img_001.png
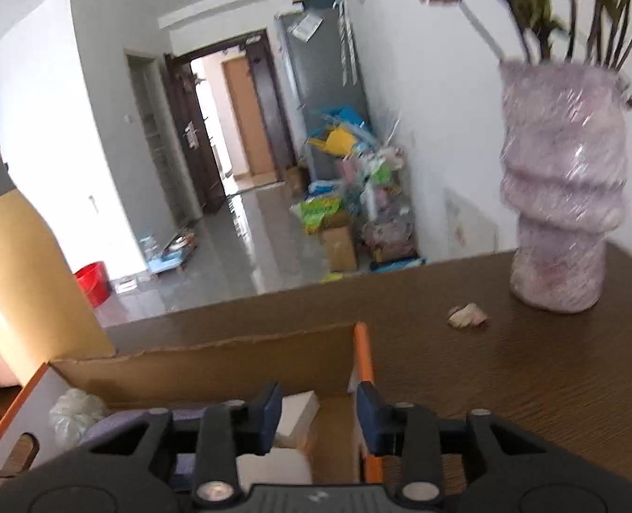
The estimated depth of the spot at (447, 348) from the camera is 0.289 m.
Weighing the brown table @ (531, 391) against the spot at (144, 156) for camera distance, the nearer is the brown table @ (531, 391).
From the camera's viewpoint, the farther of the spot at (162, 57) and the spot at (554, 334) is the spot at (162, 57).
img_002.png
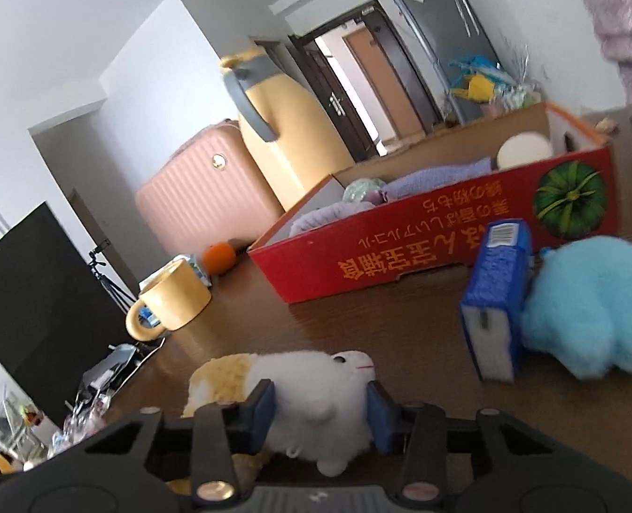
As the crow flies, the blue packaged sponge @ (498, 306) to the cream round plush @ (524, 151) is 0.236 m.
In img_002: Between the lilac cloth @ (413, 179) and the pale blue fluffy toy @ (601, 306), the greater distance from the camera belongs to the lilac cloth.
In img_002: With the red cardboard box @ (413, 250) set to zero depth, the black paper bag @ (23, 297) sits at 0.176 m.
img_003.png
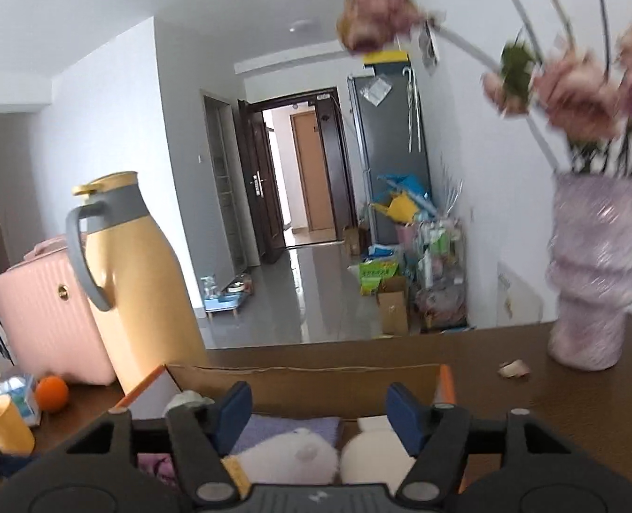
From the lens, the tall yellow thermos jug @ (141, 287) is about 0.377 m away.
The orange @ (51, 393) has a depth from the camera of 0.410 m.
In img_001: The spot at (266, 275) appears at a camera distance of 2.353 m.
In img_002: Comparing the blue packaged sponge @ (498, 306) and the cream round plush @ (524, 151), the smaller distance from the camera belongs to the blue packaged sponge.
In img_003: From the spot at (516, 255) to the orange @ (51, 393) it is 1.361 m.
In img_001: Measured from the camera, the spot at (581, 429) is 0.173 m away.
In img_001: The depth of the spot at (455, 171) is 1.129 m.
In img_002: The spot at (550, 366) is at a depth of 0.142 m.
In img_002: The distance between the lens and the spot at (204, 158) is 0.599 m.
